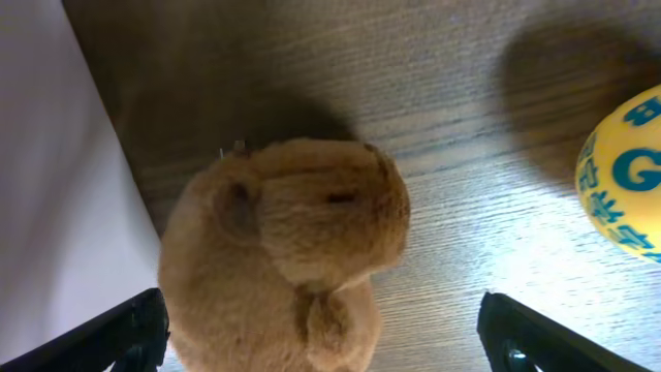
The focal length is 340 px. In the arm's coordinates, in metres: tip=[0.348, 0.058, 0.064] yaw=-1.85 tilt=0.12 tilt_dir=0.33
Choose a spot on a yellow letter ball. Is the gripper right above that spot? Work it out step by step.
Yellow letter ball: at (618, 165)
Spot straight below the gripper: (328, 292)
Offset right in the picture ≈ 0.092 m
Offset up in the picture ≈ 0.035 m
Picture right, in the arm's axes = (cos(yaw), sin(yaw)) = (cos(-1.85), sin(-1.85)) = (-0.276, -0.961)
Picture up, in the arm's axes = (-sin(yaw), cos(yaw)) = (0.961, -0.276)
Move = offset right × picture right + offset up × picture up = 0.092 × (-0.276, -0.961) + 0.035 × (0.961, -0.276) = (0.008, -0.098) m
New position = tip + move = (0.348, 0.058) + (0.008, -0.098) = (0.356, -0.040) m
Distance to move = √(0.008² + (-0.098)²) = 0.098 m
Lined up (within 0.02 m)? 0.098 ≥ 0.02, so no
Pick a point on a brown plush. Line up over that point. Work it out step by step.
Brown plush: at (287, 226)
Spot straight below the gripper: (328, 292)
Offset right in the picture ≈ -0.012 m
Offset up in the picture ≈ 0.020 m
Picture right, in the arm's axes = (cos(yaw), sin(yaw)) = (cos(-1.85), sin(-1.85)) = (-0.276, -0.961)
Picture up, in the arm's axes = (-sin(yaw), cos(yaw)) = (0.961, -0.276)
Move = offset right × picture right + offset up × picture up = -0.012 × (-0.276, -0.961) + 0.020 × (0.961, -0.276) = (0.023, 0.006) m
New position = tip + move = (0.348, 0.058) + (0.023, 0.006) = (0.371, 0.064) m
Distance to move = √(0.023² + 0.006²) = 0.024 m
Already lined up (within 0.02 m)? 0.024 ≥ 0.02, so no
